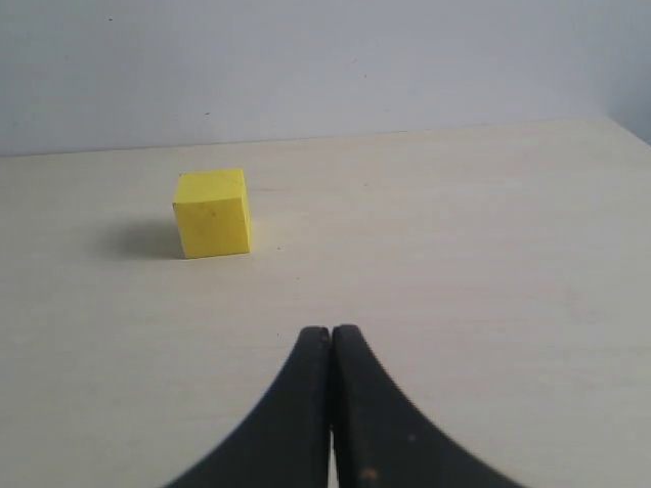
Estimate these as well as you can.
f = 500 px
Taking depth into account, the point at <362, 303> and the point at <332, 226> are 11.4 centimeters apart.
Straight-line distance, the point at <204, 308> to the point at <75, 454>: 13.0 centimeters.
In the depth comparison of the point at <362, 303> and the point at <475, 200>, the closer one is the point at <362, 303>.
